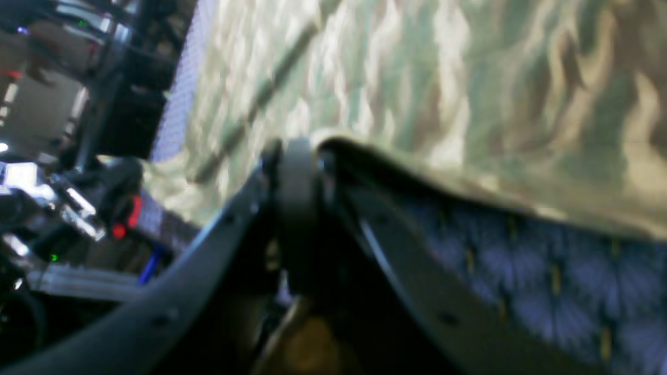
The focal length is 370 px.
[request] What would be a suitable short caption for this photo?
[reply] Camouflage-style cloth over a dark blue patterned surface
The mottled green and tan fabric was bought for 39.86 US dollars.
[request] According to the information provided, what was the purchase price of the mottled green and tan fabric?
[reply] The purchase price of the fabric was 39.86 US dollars.
[request] How far is the tablecloth seen at (621, 285) from the point at (201, 0)? Roughly is fine.
[reply] approx 85 cm
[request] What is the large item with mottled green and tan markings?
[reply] It is a piece of camouflage-patterned fabric.
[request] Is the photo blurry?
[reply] Yes, it is.
